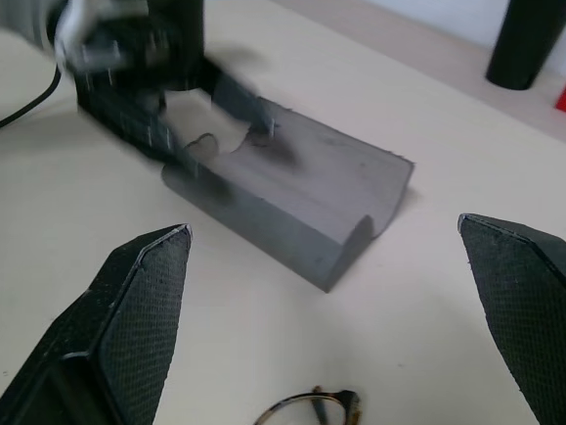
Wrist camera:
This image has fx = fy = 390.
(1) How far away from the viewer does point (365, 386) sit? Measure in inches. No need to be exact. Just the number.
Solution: 8
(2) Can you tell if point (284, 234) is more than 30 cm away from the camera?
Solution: No
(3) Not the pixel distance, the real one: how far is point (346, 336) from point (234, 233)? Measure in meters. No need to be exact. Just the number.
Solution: 0.10
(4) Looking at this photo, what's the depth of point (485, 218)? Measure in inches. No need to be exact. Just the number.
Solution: 4
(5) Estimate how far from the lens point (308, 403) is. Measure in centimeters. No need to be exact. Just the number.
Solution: 19
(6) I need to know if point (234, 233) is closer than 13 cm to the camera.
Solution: No
